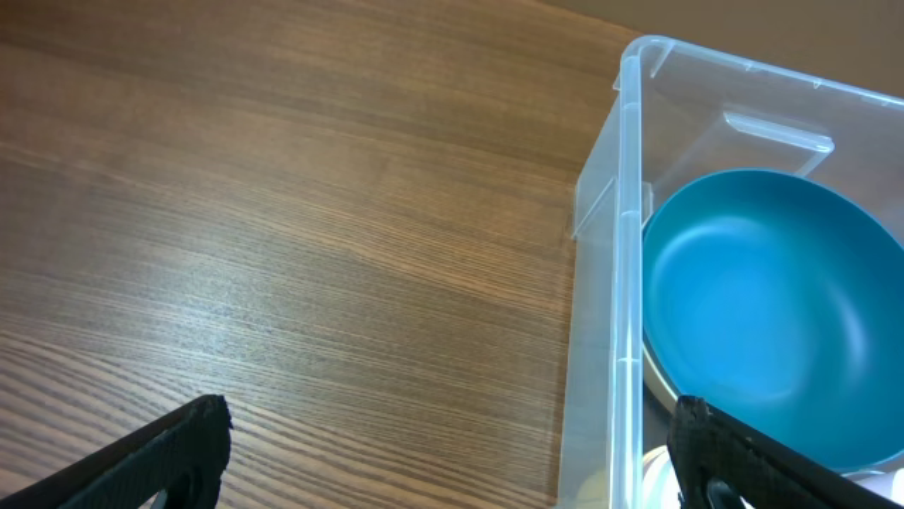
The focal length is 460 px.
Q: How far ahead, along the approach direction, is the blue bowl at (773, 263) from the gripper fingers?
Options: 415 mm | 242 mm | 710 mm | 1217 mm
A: 242 mm
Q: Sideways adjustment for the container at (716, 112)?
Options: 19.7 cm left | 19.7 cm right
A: 19.7 cm right
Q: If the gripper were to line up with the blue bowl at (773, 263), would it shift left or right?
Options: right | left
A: right
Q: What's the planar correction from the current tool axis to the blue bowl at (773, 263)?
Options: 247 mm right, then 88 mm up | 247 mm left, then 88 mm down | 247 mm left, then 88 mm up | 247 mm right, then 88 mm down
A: 247 mm right, then 88 mm down
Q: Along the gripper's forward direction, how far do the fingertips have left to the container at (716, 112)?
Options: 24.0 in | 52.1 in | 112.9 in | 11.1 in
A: 11.1 in
